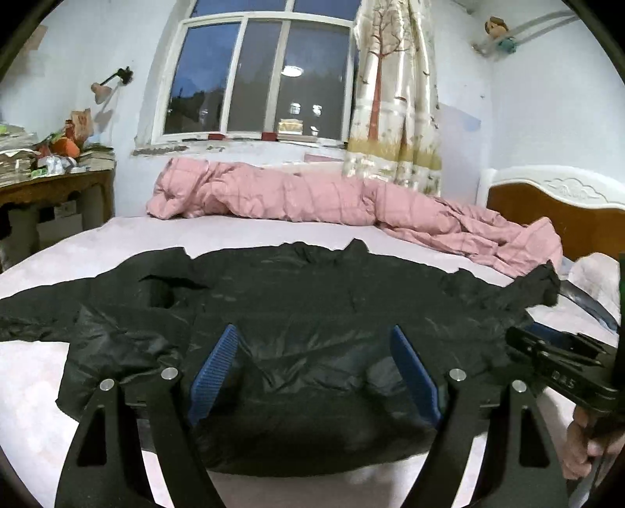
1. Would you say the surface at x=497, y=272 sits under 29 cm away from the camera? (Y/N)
N.
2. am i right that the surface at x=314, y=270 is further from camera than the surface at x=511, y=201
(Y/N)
N.
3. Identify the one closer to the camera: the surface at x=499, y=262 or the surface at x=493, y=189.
The surface at x=499, y=262.
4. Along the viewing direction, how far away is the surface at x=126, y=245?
Around 47.7 cm.
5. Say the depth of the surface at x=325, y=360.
Around 21.3 cm.
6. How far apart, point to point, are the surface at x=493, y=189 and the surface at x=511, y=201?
Around 18.9 cm.
